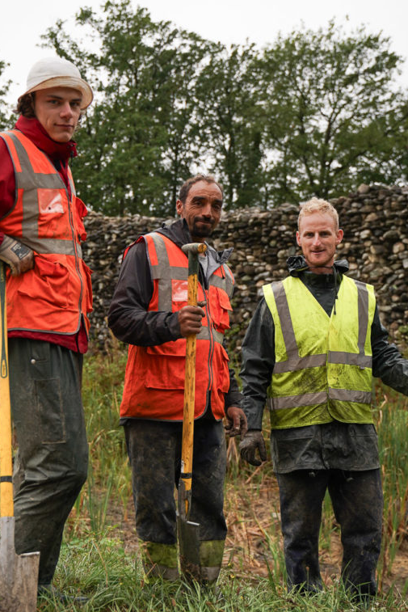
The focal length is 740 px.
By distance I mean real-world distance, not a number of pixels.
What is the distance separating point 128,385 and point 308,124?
26.0m

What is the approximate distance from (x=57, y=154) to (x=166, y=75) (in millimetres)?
28510

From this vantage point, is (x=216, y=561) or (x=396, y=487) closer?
(x=216, y=561)

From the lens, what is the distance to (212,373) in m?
3.26

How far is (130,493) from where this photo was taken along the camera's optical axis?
588 centimetres

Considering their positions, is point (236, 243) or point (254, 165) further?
point (254, 165)

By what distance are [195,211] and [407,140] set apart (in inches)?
997

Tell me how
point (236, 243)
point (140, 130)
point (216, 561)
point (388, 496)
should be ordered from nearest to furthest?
point (216, 561) < point (388, 496) < point (236, 243) < point (140, 130)

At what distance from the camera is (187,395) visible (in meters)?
3.00

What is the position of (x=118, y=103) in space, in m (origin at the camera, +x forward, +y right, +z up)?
(27.59, -3.16, 7.43)

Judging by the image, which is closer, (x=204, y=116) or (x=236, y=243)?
(x=236, y=243)

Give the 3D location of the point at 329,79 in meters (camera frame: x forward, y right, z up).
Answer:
(28.04, 4.61, 8.33)

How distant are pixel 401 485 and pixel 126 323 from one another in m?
3.15

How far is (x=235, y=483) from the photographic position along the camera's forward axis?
6244 millimetres

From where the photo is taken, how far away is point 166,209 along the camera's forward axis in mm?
29737

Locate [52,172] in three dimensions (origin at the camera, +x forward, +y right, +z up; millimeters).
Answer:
(3001, -613, 536)

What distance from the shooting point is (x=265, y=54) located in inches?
1161

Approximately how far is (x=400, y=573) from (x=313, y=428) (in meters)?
2.30

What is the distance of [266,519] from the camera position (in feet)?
18.6

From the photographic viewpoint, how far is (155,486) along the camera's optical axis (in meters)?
3.10

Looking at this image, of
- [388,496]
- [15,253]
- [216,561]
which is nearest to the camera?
[15,253]

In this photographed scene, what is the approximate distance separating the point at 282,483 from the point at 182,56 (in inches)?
1154

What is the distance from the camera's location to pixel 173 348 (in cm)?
323
